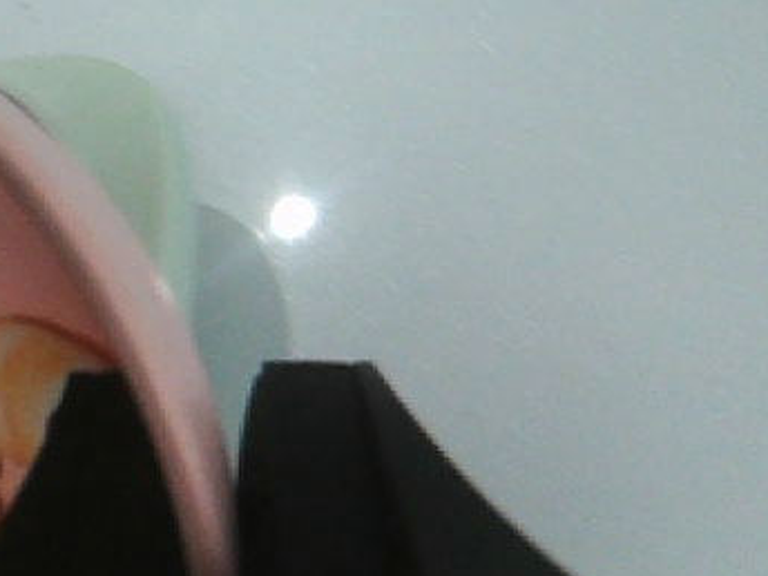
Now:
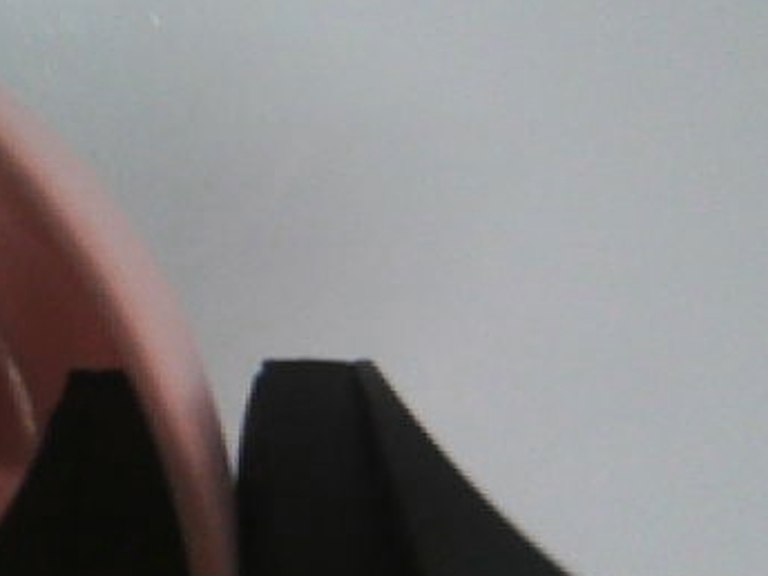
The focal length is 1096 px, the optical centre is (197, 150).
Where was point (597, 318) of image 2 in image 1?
out of view
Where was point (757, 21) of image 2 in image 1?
out of view
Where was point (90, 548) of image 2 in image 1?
on the gripper
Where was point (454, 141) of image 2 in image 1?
out of view
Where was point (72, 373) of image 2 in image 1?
on the gripper
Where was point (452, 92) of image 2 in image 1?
out of view
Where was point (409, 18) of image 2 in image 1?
out of view
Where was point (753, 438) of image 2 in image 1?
out of view
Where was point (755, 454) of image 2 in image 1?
out of view
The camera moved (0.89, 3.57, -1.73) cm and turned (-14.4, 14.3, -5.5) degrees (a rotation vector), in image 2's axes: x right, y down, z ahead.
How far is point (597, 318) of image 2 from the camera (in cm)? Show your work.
Match in image 1: out of view, so can't triangulate
Depth ≈ 31.9 cm
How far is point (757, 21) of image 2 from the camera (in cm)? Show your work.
Match in image 1: out of view, so can't triangulate
Depth ≈ 34.0 cm
